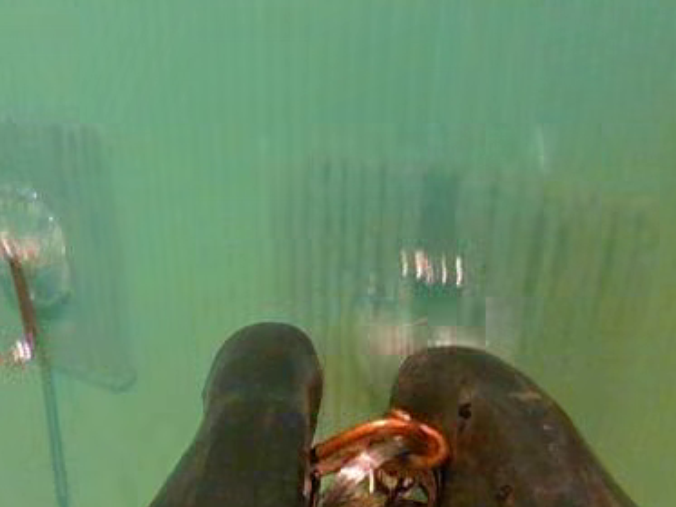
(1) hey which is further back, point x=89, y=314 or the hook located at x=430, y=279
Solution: Point x=89, y=314 is further.
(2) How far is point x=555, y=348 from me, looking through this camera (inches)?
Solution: Approximately 4.3 inches.
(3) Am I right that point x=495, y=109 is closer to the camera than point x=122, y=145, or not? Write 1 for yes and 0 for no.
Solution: 1
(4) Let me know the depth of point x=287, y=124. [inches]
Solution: The depth is 4.6 inches.
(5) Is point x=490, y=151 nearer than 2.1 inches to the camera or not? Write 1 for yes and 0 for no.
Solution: 0
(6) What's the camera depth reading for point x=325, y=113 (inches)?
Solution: It's roughly 4.4 inches from the lens.
